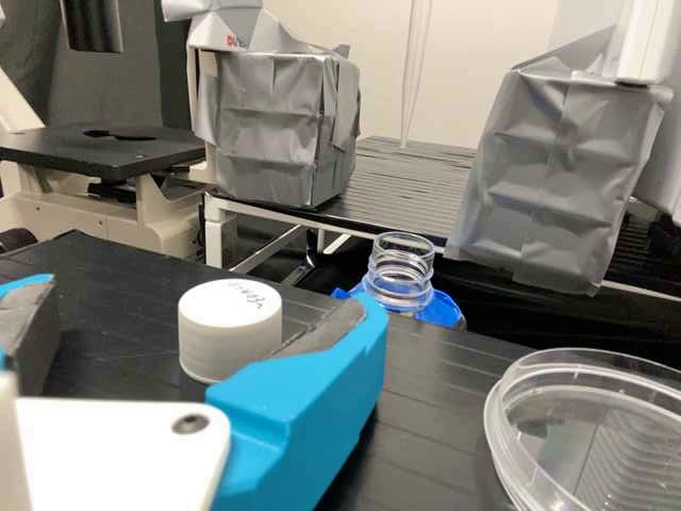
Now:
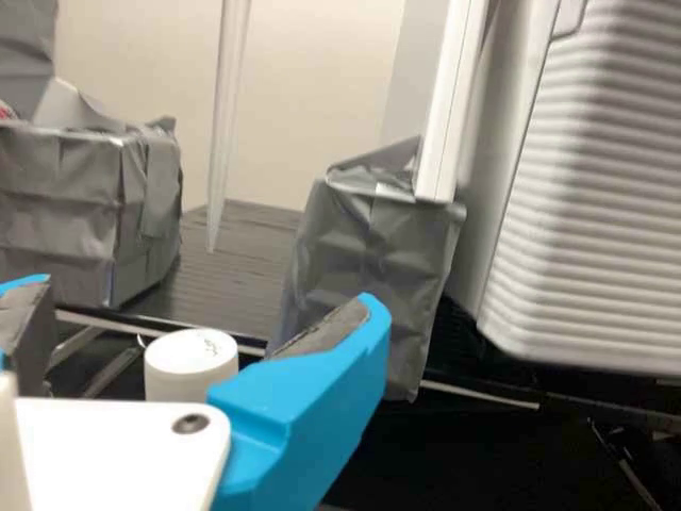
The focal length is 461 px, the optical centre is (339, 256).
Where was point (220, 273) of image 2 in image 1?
[387, 190]
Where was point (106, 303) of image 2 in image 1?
[308, 204]
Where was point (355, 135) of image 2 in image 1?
[513, 60]
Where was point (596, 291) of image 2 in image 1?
out of view
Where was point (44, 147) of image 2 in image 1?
[261, 68]
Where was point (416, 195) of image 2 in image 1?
[617, 78]
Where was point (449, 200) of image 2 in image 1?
[654, 80]
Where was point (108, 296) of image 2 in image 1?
[309, 198]
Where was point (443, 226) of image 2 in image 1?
[644, 108]
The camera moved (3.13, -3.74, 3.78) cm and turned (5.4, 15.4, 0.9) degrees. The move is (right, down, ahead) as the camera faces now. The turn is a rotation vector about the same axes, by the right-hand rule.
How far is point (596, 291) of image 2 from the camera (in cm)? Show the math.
In image 1: out of view, so can't triangulate
Estimated depth ≈ 23.7 cm
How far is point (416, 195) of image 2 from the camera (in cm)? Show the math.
In image 1: (617, 78)
Lens distortion: small
Without the rotation = (617, 78) rotated by (-5.4, -15.4, -0.9) degrees = (461, 140)
Shift in y = 140 - 195 = -55 px
Pixels from centre = 140 - 256 = -116 px
Depth = (focal length × move down - pixels from centre × move ahead) / shift = (461 × (-3.74) - (-116) × 3.78) / (-55) = (-1724.14 - (-438.48)) / (-55) = -1285.66 / (-55) = 23.4 cm
